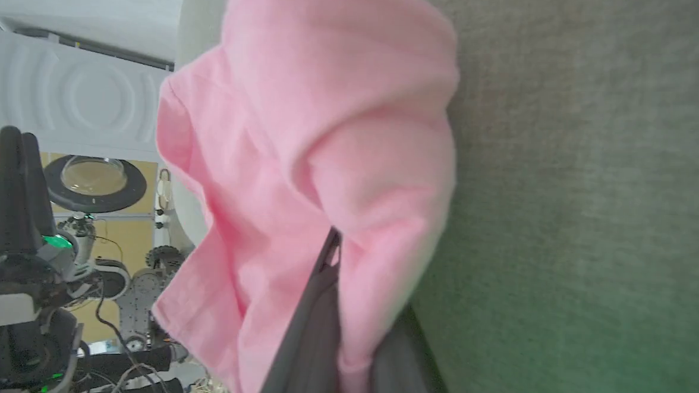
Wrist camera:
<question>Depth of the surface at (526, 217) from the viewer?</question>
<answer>3.3 inches.</answer>
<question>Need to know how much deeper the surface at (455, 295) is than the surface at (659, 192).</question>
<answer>1.6 inches.</answer>
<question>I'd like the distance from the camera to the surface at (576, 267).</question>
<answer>2.9 inches.</answer>
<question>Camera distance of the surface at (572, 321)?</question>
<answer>3.0 inches.</answer>
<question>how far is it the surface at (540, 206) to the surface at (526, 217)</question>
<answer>0.2 inches.</answer>
